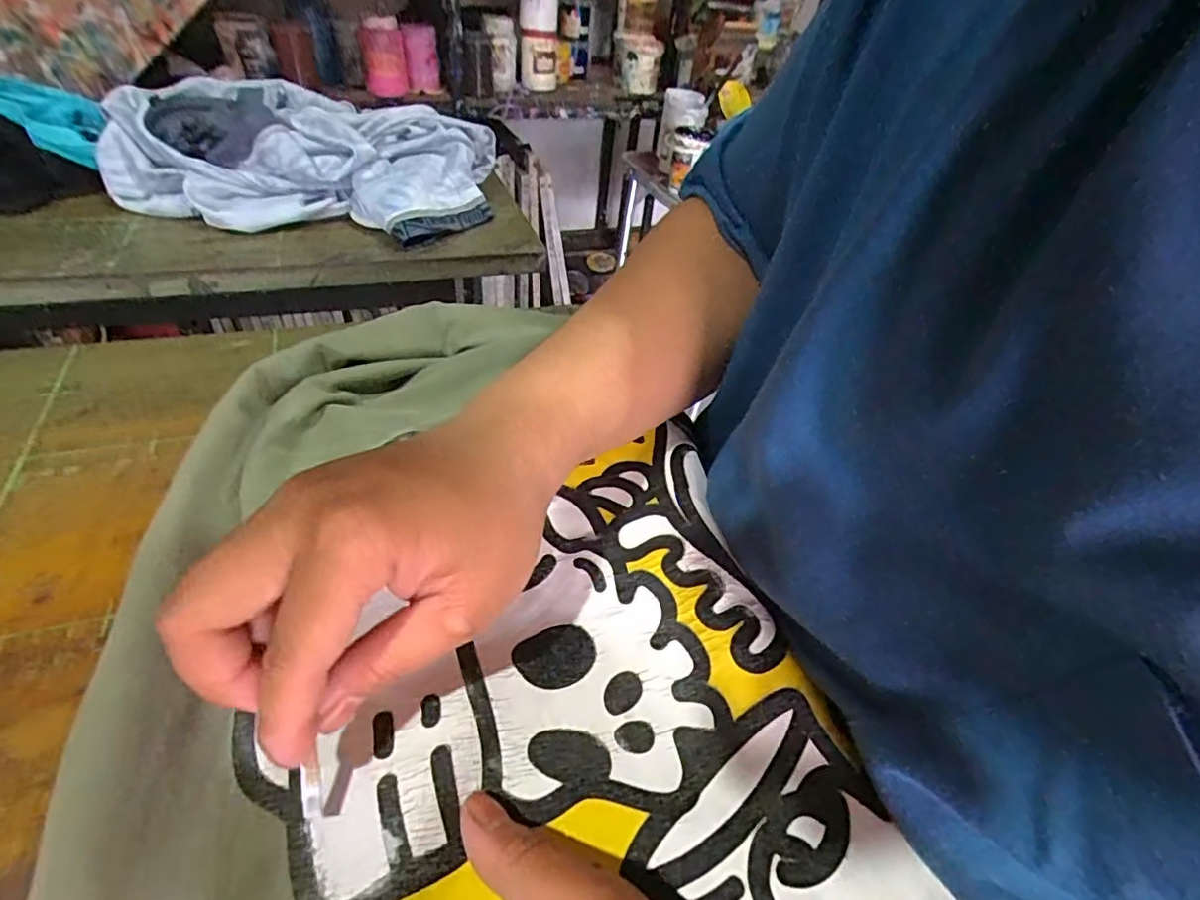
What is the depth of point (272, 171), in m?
0.476
